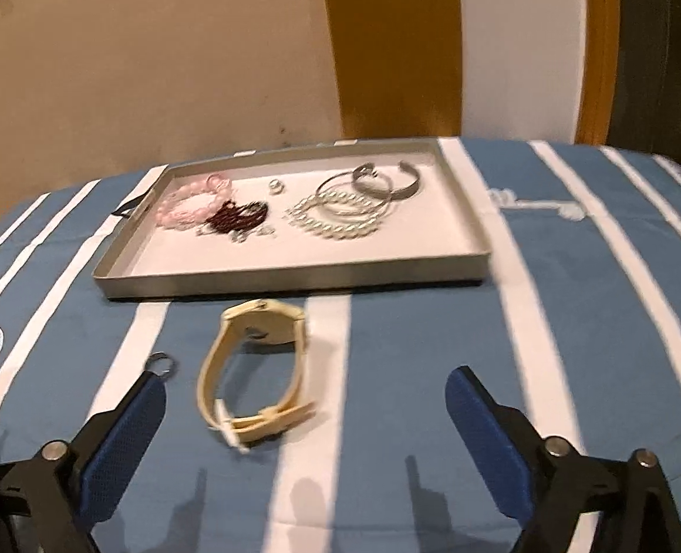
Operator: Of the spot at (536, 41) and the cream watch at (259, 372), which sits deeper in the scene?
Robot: the spot at (536, 41)
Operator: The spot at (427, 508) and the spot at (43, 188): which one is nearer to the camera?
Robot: the spot at (427, 508)
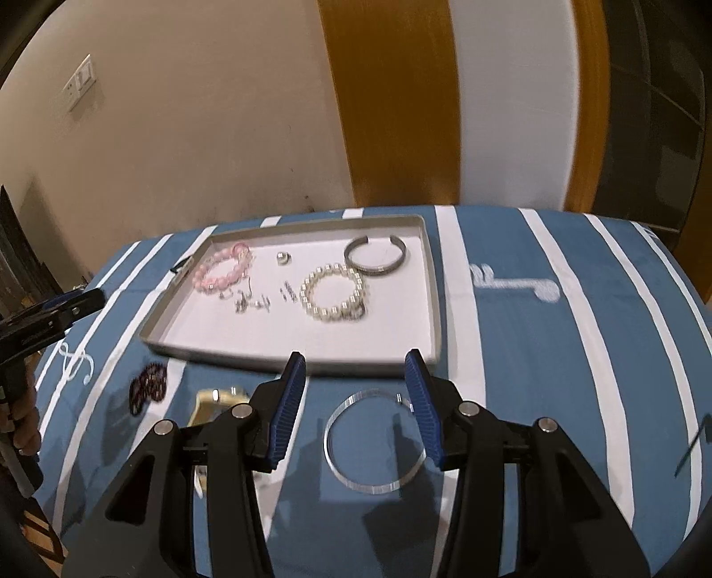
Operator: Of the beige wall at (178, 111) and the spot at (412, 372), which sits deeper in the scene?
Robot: the beige wall at (178, 111)
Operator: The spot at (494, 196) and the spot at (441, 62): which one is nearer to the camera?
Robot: the spot at (441, 62)
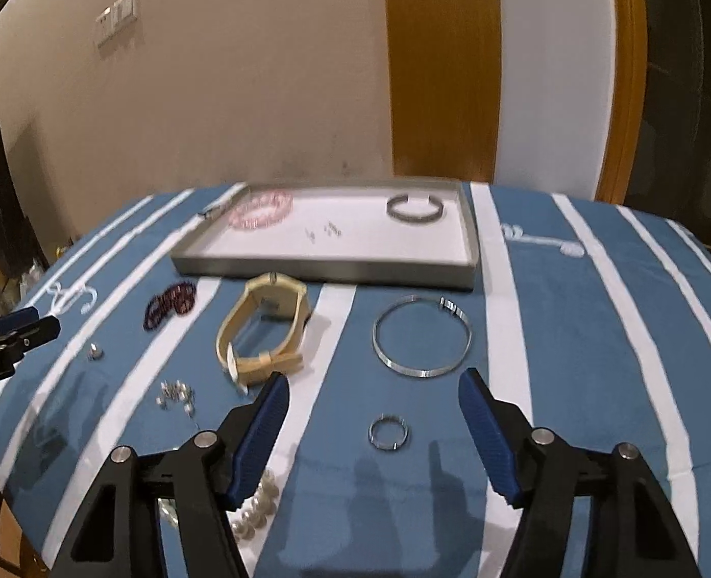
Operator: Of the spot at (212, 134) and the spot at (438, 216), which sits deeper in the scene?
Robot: the spot at (212, 134)
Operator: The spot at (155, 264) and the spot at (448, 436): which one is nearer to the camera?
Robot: the spot at (448, 436)
